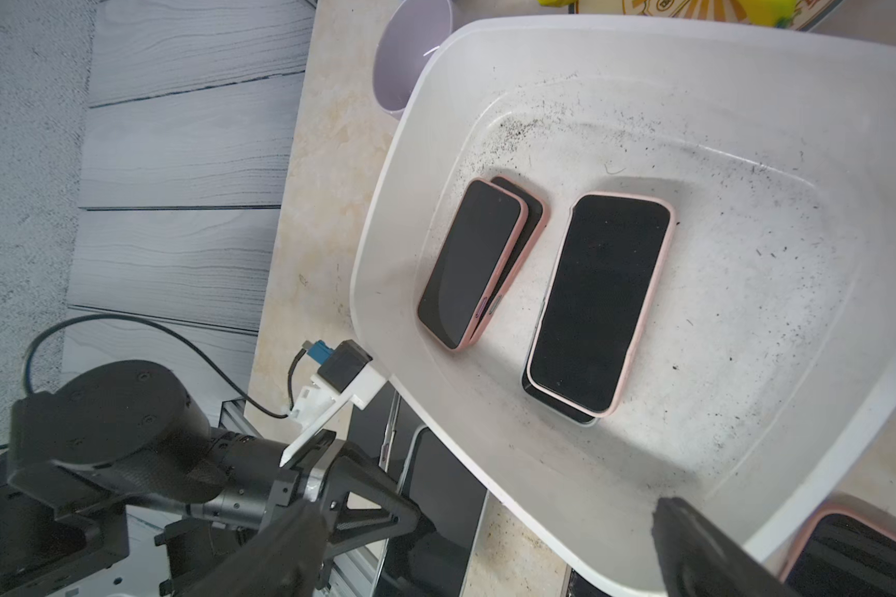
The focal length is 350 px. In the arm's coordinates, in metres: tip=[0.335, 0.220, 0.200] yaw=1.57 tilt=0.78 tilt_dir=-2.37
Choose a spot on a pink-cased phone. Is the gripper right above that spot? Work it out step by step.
Pink-cased phone: at (616, 194)
Spot straight below the gripper: (641, 394)
Error right in the picture ≈ -0.011 m
Error up in the picture ≈ 0.133 m
Picture right, in the arm's axes = (cos(yaw), sin(yaw)) = (cos(1.57), sin(1.57)) = (0.001, 1.000)
Picture up, in the arm's axes = (-sin(yaw), cos(yaw)) = (-1.000, 0.001)
Move = error right × picture right + error up × picture up = -0.011 × (0.001, 1.000) + 0.133 × (-1.000, 0.001) = (-0.133, -0.011) m
Goal = tip + move = (0.335, 0.220) + (-0.133, -0.011) = (0.202, 0.209) m
Distance to move = √((-0.133)² + (-0.011)²) = 0.133 m
Lined up (within 0.02 m)? 0.133 ≥ 0.02, so no
